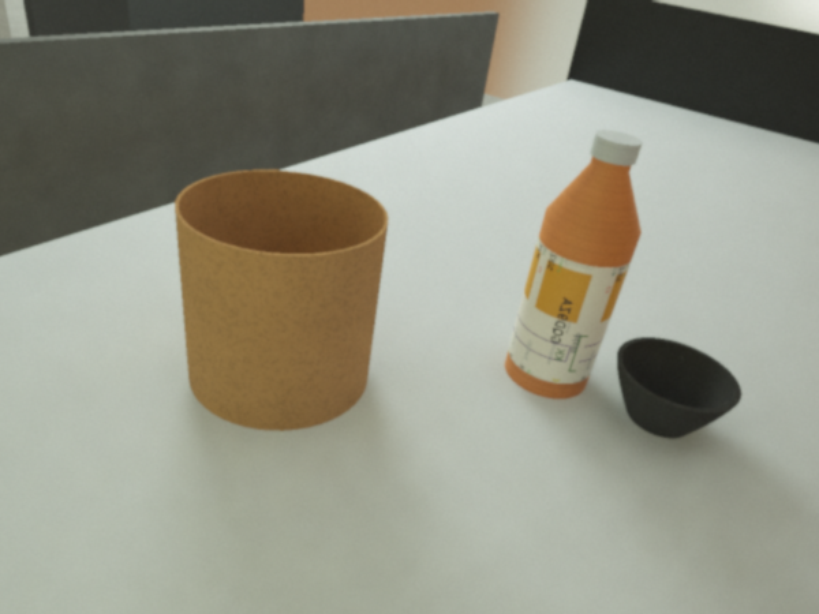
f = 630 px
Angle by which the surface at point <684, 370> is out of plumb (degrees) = 25
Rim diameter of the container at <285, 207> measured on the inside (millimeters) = 123
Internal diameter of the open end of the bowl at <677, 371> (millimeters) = 80
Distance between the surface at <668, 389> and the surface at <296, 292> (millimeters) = 302
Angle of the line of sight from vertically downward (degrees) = 59
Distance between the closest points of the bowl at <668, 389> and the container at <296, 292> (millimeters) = 175
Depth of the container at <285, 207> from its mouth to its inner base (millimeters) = 123
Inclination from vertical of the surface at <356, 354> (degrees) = 1
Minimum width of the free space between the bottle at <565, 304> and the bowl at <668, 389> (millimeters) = 12
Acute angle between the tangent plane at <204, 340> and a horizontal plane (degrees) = 89
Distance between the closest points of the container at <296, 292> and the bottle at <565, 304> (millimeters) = 109
